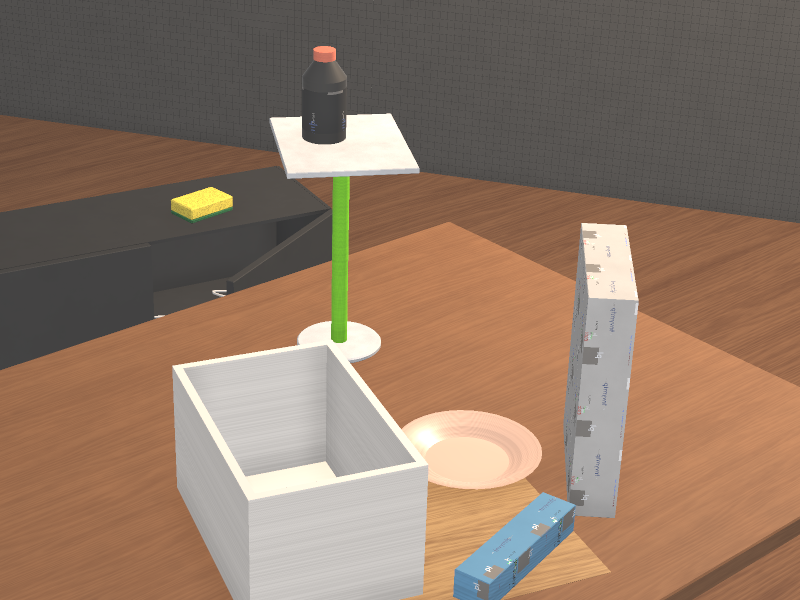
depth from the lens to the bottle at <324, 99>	207 centimetres
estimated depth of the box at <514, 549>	174 centimetres
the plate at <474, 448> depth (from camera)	200 centimetres
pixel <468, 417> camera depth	204 centimetres
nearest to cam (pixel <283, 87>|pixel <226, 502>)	pixel <226, 502>
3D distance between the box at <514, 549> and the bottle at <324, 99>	68 centimetres
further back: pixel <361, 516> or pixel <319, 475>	pixel <319, 475>
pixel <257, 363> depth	186 centimetres
